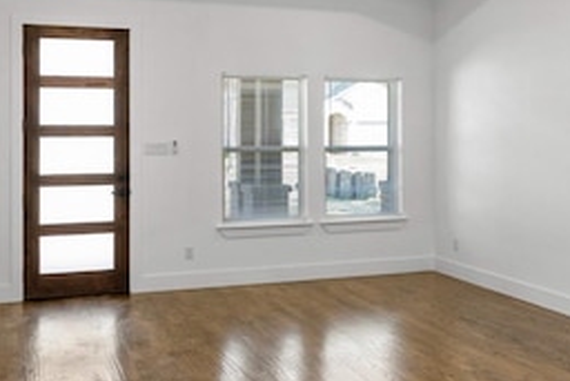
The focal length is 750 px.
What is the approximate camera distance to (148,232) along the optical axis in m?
6.68

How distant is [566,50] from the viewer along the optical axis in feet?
18.7

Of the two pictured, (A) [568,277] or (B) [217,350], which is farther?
(A) [568,277]

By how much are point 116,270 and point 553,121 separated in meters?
3.91

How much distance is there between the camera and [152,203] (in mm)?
6684

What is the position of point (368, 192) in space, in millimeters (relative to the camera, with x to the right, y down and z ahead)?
(855, 13, 7540)

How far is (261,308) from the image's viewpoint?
19.9 feet

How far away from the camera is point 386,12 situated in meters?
7.37

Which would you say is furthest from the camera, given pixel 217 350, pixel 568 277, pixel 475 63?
pixel 475 63

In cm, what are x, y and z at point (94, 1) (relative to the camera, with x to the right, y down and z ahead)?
(-164, -164, 644)

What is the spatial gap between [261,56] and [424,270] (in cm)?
271

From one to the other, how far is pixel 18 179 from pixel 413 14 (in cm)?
407

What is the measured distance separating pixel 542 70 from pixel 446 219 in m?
1.98

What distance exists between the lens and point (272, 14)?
22.9 ft

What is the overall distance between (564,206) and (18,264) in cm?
447

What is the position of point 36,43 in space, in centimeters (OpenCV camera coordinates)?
(-209, -125, 634)

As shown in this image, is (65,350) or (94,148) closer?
(65,350)

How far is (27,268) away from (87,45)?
1964 mm

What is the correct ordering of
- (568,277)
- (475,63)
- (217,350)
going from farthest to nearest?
(475,63) → (568,277) → (217,350)

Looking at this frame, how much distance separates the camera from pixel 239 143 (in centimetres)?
705

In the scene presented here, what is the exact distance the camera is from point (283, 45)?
7030mm

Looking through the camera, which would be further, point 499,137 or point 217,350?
point 499,137

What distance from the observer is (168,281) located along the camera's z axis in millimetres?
6746
